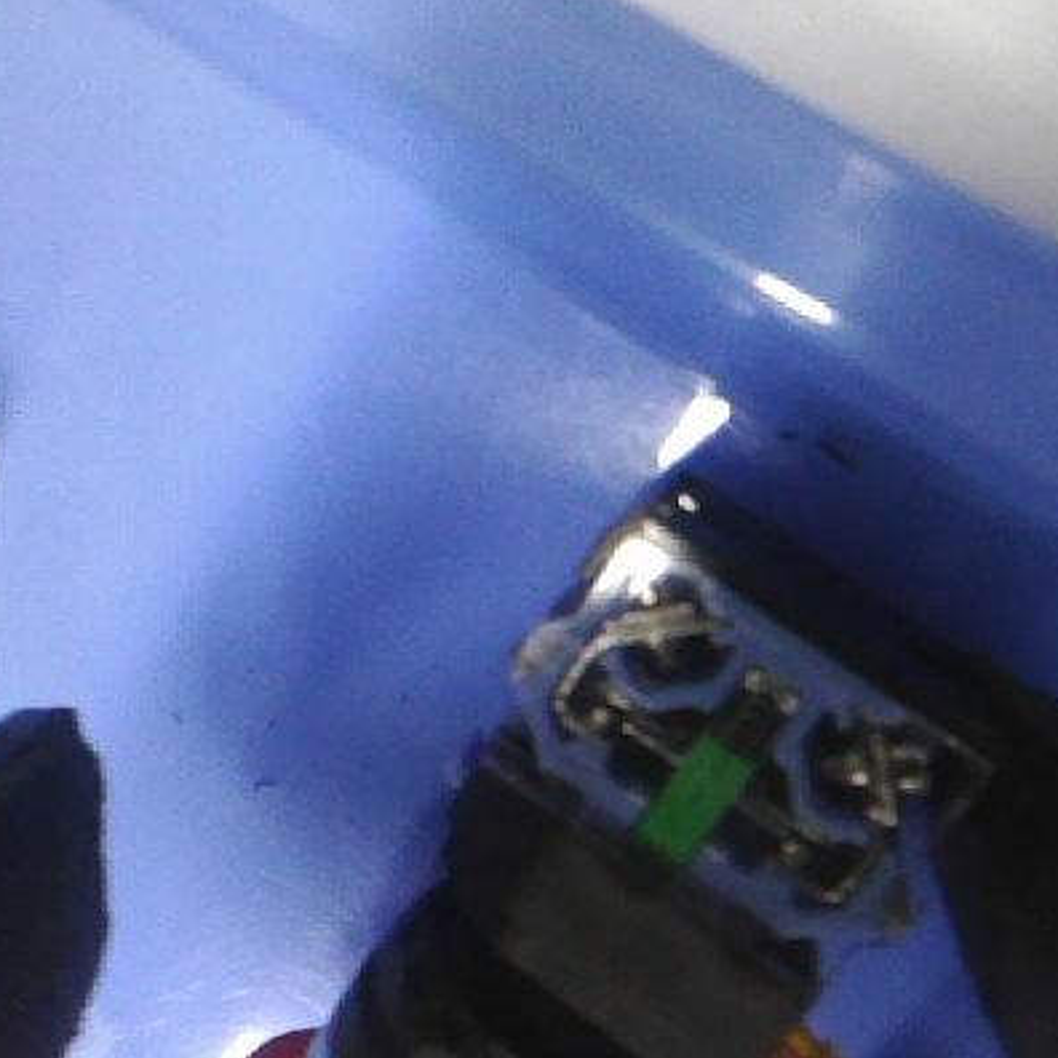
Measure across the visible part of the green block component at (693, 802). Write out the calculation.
Actual span ≈ 1.1 cm
Edges: (657, 853), (732, 749)
Apparent span = √((732 − 657)² + (853 − 749)²) = 128 px
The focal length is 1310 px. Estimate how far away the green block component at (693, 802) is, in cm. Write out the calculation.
Depth = focal length × actual span ÷ apparent span = 1310 × 1.1 ÷ 128 = 11.3 cm
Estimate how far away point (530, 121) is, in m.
0.100
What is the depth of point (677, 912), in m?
0.104
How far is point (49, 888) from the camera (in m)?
0.097
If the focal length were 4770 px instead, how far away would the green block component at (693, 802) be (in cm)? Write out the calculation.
Depth = focal length × actual span ÷ apparent span = 4770 × 1.1 ÷ 128 = 41.0 cm
